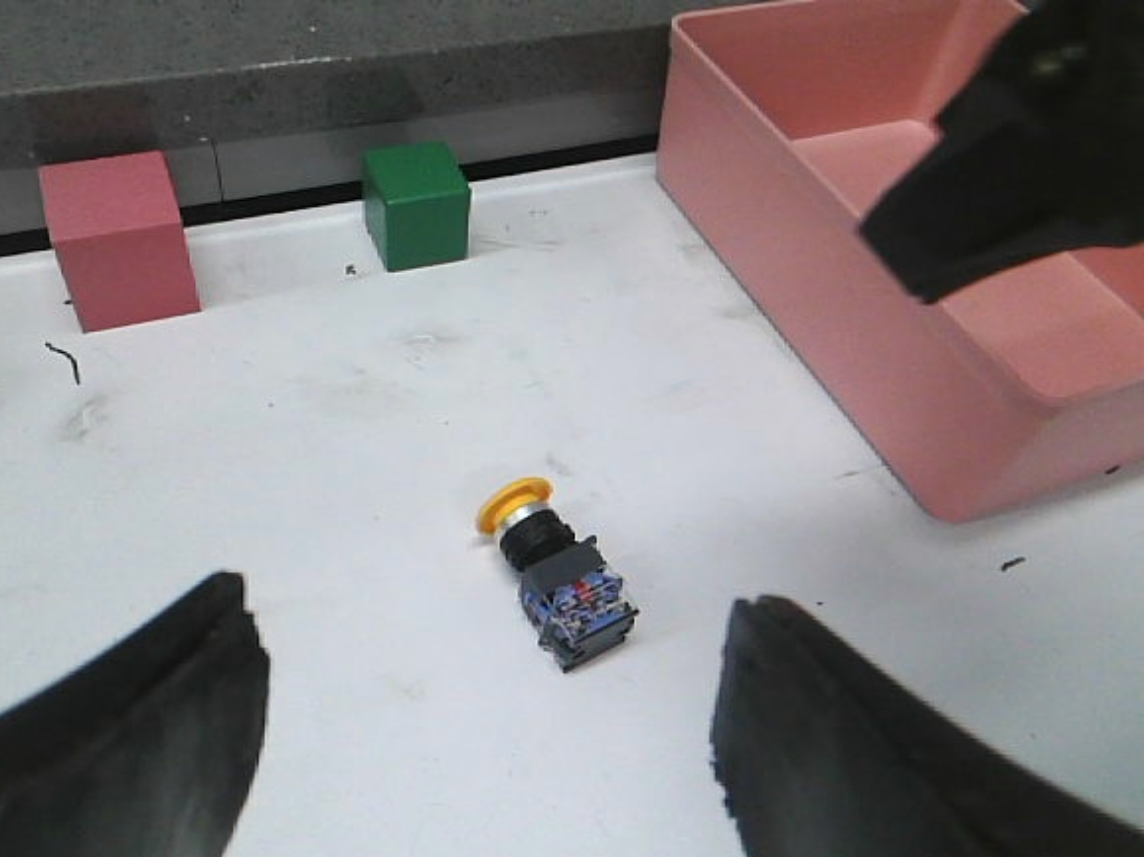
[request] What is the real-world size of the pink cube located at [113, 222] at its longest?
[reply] 8.2 cm or so.
